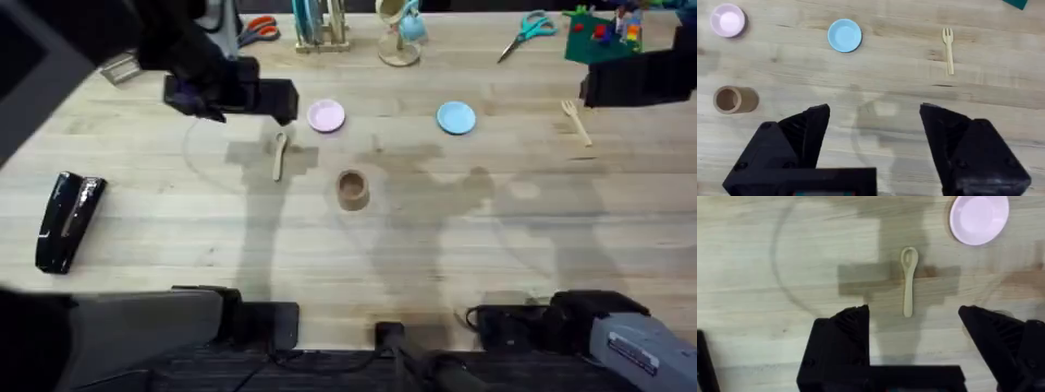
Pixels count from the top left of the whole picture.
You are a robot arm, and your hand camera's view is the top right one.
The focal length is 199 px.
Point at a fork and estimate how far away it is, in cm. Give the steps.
Position in the image: (948, 49)
Opposite edges: (947, 28), (948, 73)
Size in pixels = sqrt((948 - 947)**2 + (73 - 28)**2) = 45 px
Physical size ~ 11.3 cm
Depth = focal length * physical size / size in pixels = 199 * 11.3 / 45 = 50.0 cm
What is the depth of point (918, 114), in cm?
47.4
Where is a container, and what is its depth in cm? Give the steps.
Position in the image: (734, 100)
Opposite edges: (736, 87), (736, 112)
Size in pixels = 112 - 87 = 25 px
Physical size ~ 5.4 cm
Depth = focal length * physical size / size in pixels = 199 * 5.4 / 25 = 43.0 cm
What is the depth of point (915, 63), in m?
0.479
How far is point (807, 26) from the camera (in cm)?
47.4
